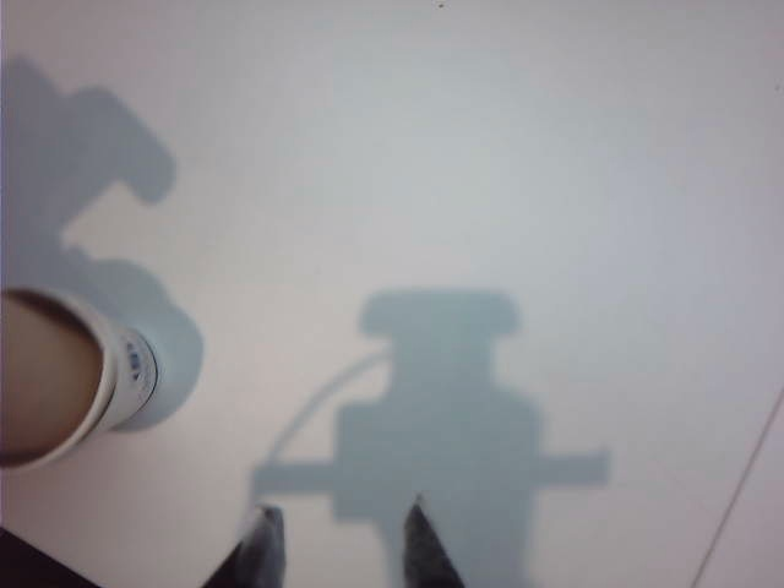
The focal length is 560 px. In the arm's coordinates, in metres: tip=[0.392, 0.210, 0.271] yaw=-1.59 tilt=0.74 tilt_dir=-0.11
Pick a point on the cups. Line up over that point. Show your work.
Cups: pixel (124, 369)
Where the gripper would land: (352, 429)
Gap right in the image ≈ -0.101 m
Gap up in the image ≈ 0.028 m
Image right, in the arm's axes = (cos(yaw), sin(yaw)) = (cos(-1.59), sin(-1.59)) = (-0.019, -1.000)
Image up, in the arm's axes = (-sin(yaw), cos(yaw)) = (1.000, -0.019)
Move = gap right × image right + gap up × image up = -0.101 × (-0.019, -1.000) + 0.028 × (1.000, -0.019) = (0.030, 0.100) m
Goal = tip + move = (0.392, 0.210) + (0.030, 0.100) = (0.422, 0.310) m
Distance to move = √(0.030² + 0.100²) = 0.104 m
Lined up before the move (within 0.02 m)? 0.104 ≥ 0.02, so no
